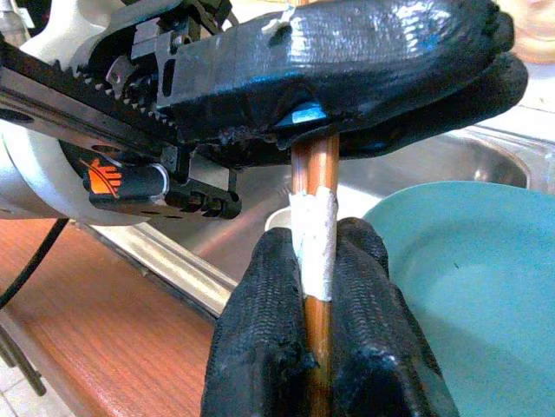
- What distance separates point (x=190, y=318) from point (x=536, y=353)? I need it in cm. Answer in a sentence.
- The actual distance between point (x=190, y=318) and point (x=536, y=353) is close to 17.8 centimeters.
- Please estimate how far point (x=48, y=374) lies from point (x=292, y=169). I need it in cm. Answer in a sentence.
- The Euclidean distance from point (x=48, y=374) to point (x=292, y=169) measures 16.6 centimeters.
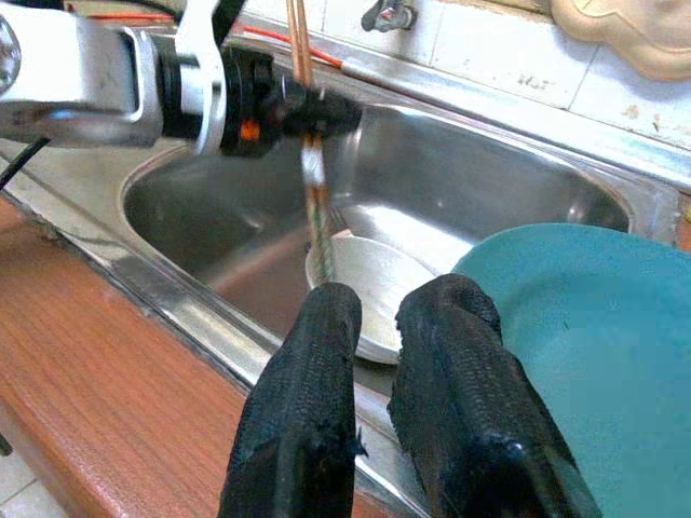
- What distance separates point (x=509, y=116) from point (x=501, y=267)? I need it in cm. Answer in a sentence.
- The actual distance between point (x=509, y=116) and point (x=501, y=267) is close to 35.4 centimeters.
- Please estimate how far point (x=175, y=52) lies from point (x=600, y=42). I need it in cm. Answer in a sentence.
- The Euclidean distance from point (x=175, y=52) to point (x=600, y=42) measures 42.9 centimeters.
